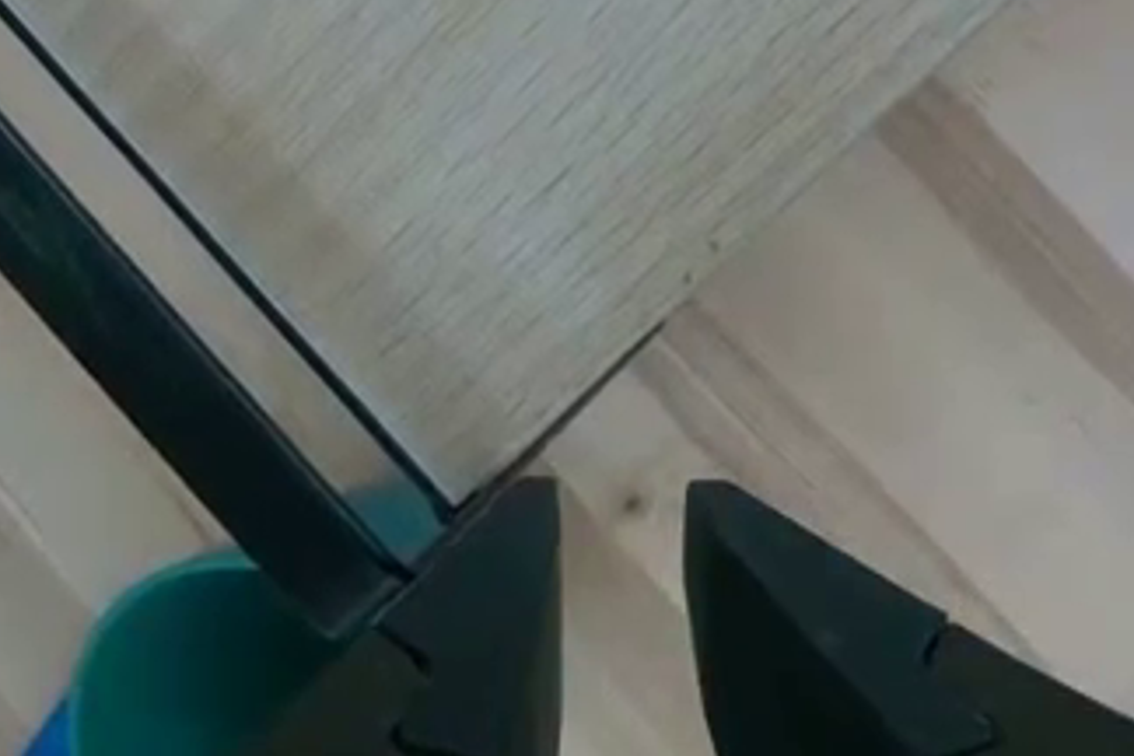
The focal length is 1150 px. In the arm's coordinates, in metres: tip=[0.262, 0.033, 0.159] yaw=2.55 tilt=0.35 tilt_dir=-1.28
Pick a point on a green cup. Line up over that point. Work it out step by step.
Green cup: pixel (183, 670)
Going straight down, the gripper lands at: (782, 323)
Offset right in the picture ≈ -0.107 m
Offset up in the picture ≈ -0.063 m
Picture right, in the arm's axes = (cos(yaw), sin(yaw)) = (cos(2.55), sin(2.55)) = (-0.830, 0.558)
Picture up, in the arm's axes = (-sin(yaw), cos(yaw)) = (-0.558, -0.830)
Move = offset right × picture right + offset up × picture up = -0.107 × (-0.830, 0.558) + (-0.063) × (-0.558, -0.830) = (0.124, -0.007) m
Target = tip + move = (0.262, 0.033) + (0.124, -0.007) = (0.386, 0.026) m
Distance to move = √(0.124² + (-0.007)²) = 0.124 m
Lined up before the move (within 0.02 m)? 0.124 ≥ 0.02, so no
